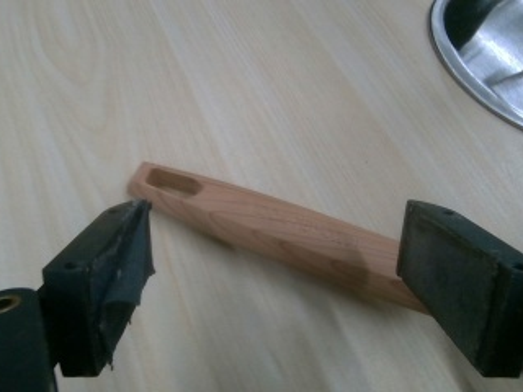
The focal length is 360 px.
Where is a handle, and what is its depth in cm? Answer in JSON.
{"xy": [265, 229], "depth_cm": 12.9}
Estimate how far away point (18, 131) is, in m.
0.156
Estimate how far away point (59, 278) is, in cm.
6.2
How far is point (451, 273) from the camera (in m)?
0.079
